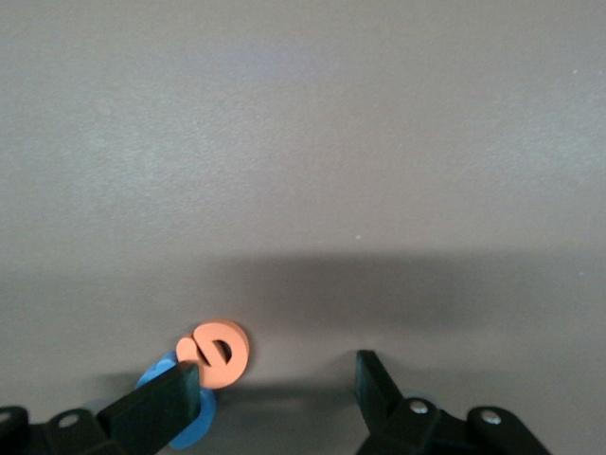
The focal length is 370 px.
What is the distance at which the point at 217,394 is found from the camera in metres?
0.147

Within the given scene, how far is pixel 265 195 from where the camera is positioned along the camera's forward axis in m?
0.146

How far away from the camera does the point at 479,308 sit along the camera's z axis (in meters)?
0.150

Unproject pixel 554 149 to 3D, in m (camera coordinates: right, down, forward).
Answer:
(0.103, -0.033, 0.150)

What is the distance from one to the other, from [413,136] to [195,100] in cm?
8.8

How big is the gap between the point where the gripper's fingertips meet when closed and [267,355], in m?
0.019

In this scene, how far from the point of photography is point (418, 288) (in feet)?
0.490

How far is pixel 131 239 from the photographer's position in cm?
14.5

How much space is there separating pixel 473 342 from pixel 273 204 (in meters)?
0.100

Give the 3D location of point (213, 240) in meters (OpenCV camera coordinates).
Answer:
(-0.037, 0.005, 0.146)

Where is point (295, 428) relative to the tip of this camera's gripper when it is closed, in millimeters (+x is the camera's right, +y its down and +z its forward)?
(7, 22, -15)

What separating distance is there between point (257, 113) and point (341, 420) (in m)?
0.129

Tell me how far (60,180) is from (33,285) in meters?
0.043

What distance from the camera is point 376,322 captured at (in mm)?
149

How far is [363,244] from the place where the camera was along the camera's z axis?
14.8cm

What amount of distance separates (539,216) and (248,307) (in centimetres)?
12.5

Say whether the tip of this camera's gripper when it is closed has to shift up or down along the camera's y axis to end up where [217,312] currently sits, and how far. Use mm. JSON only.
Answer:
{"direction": "up", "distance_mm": 26}

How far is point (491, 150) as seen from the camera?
149 mm

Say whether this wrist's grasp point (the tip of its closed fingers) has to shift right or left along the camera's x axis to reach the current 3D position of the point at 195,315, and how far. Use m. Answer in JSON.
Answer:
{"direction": "left", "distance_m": 0.033}

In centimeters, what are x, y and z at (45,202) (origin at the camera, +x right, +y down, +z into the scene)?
(-10.2, -1.0, 14.3)

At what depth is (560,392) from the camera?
0.500 feet

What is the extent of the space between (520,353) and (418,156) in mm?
92
